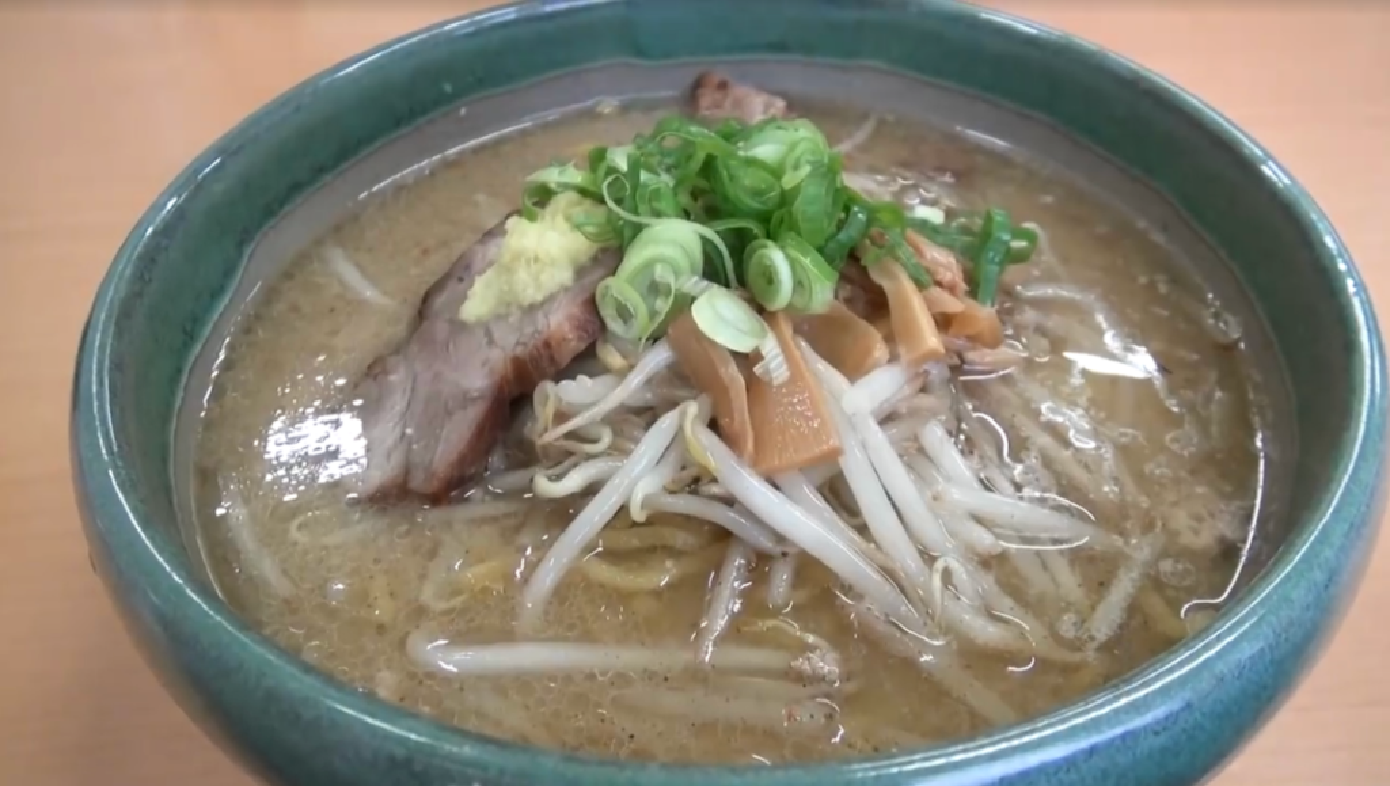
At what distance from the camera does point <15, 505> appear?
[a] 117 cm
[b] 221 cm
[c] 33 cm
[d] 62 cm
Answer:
[c] 33 cm
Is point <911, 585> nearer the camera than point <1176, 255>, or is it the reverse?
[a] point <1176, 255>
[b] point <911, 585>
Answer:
[b] point <911, 585>
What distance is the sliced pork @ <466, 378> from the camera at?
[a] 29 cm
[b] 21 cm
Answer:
[a] 29 cm
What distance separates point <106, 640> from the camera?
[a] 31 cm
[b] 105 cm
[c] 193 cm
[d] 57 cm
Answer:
[a] 31 cm
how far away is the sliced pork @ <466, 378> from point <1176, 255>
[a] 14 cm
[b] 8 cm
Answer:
[a] 14 cm
